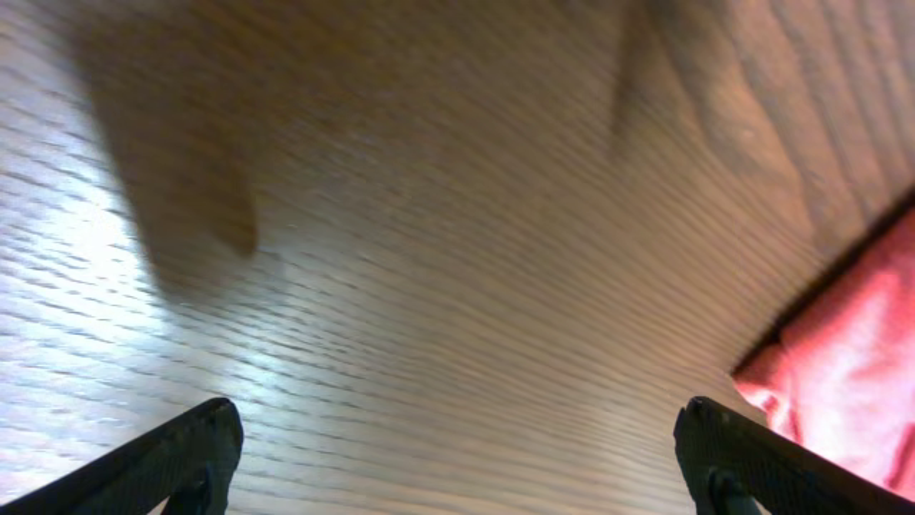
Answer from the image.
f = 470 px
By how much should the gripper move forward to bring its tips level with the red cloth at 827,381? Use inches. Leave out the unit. 3.6
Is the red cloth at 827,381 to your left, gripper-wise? No.
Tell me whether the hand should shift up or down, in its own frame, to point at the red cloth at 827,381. down
